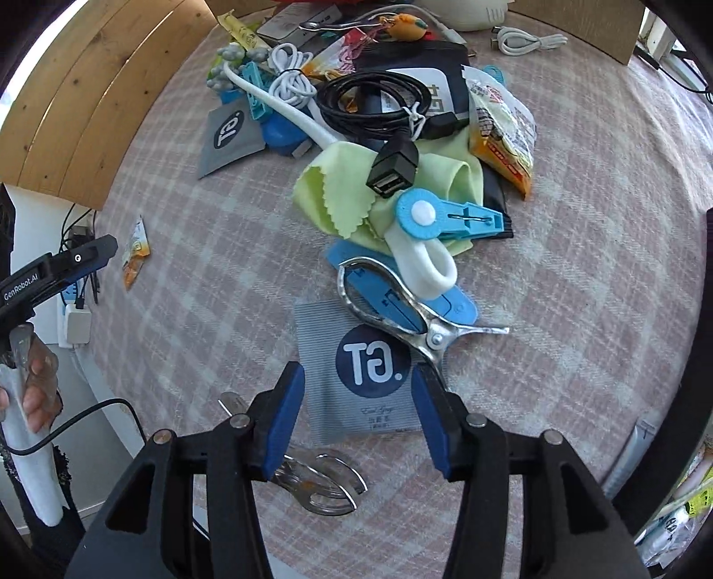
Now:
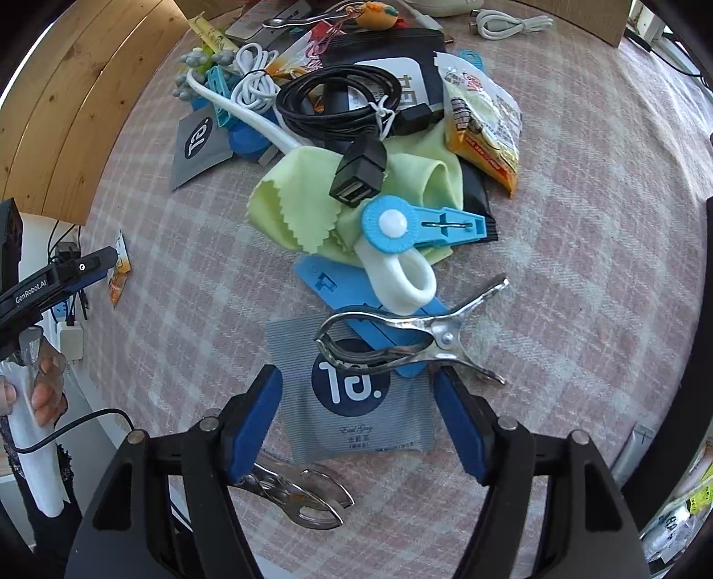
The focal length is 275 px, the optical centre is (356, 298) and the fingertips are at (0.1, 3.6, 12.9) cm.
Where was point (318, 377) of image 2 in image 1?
[342, 359]
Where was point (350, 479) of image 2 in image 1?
[363, 465]
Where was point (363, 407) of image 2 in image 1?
[384, 388]
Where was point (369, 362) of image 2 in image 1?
[391, 345]
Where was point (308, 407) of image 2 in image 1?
[331, 388]
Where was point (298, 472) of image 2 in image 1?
[313, 457]
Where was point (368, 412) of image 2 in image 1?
[389, 394]
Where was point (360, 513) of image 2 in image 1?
[370, 502]
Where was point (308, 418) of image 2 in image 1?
[330, 399]
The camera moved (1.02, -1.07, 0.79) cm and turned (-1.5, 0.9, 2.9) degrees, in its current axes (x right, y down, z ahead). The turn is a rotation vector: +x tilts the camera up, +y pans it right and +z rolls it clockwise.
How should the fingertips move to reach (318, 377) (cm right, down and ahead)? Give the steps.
Same point in image 1: (342, 359)
Lens distortion: small
Corrected for the turn = (342, 359) rotated by (1.5, -0.9, -2.9) degrees = (341, 352)
Parallax in y = 352 - 377 = -25 px
Pixels from centre = 352 - 298 = 54 px
Depth = (focal length × move down - pixels from centre × move ahead) / parallax = (275 × (-1.07) - 54 × 0.79) / (-25) = (-294.25 - 42.66) / (-25) = -336.91 / (-25) = 13.5 cm
Right of the camera = (x - centre x) × depth / focal length = (318 - 356) × 13.5 / 275 = -1.9 cm
Down from the camera = (y - centre y) × depth / focal length = (377 - 298) × 13.5 / 275 = 3.9 cm
Offset = (right, down, depth) - fingertips = (-1.9, 3.9, 13.5) - (0.1, 3.6, 12.9) = (-2.0, 0.3, 0.6) cm
If I closed now, would that point be between the fingertips? maybe
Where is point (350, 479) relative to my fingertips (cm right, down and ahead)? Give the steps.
Same point in image 1: (363, 465)
Lens distortion: too large to triangulate
Depth by eye ≈ 13.2 cm
Right of the camera ≈ -0.4 cm
Down from the camera ≈ 10.3 cm
Offset = (right, down, depth) - fingertips = (-0.4, 10.3, 13.2) - (0.1, 3.6, 12.9) = (-0.5, 6.7, 0.3) cm
If I closed now, would that point be between the fingertips? no
